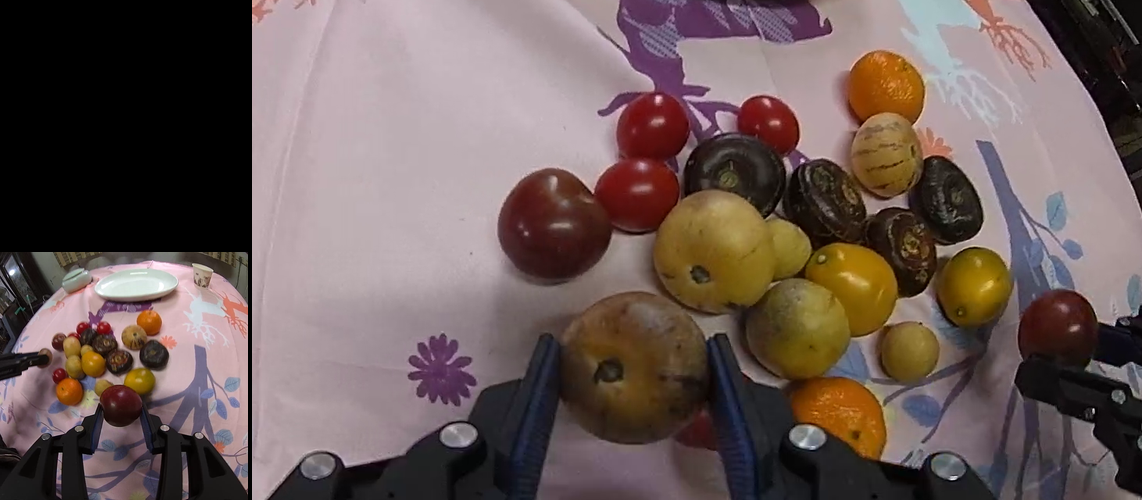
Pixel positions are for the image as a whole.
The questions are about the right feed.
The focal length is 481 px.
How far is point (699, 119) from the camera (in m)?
0.215
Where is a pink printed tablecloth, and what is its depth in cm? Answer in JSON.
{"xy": [359, 134], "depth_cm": 19.0}
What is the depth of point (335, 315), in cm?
16.0
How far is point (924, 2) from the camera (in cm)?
31.6
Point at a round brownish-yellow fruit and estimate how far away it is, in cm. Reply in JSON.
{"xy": [636, 380], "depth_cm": 11.0}
